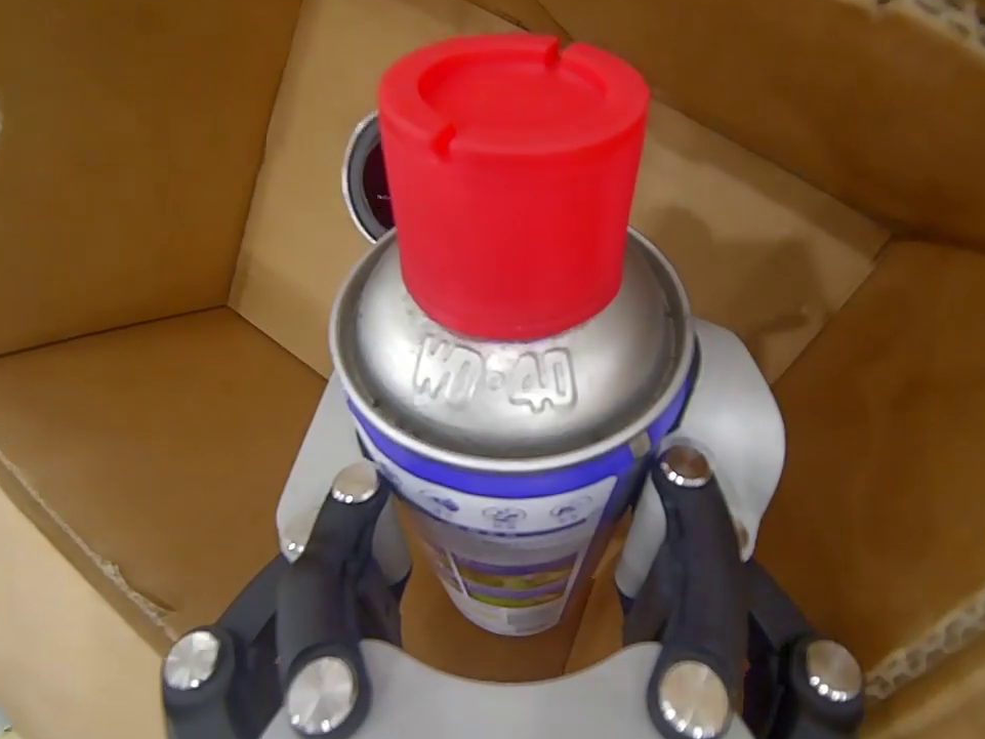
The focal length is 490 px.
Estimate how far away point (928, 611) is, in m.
0.073
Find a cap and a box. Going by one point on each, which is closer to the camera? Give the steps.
Cap: pixel (510, 140), depth ~ 5.3 cm
Box: pixel (920, 163), depth ~ 8.9 cm
Comparison: 5.3 < 8.9
Closer: cap
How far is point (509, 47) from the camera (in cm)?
6.5
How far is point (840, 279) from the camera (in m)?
0.184
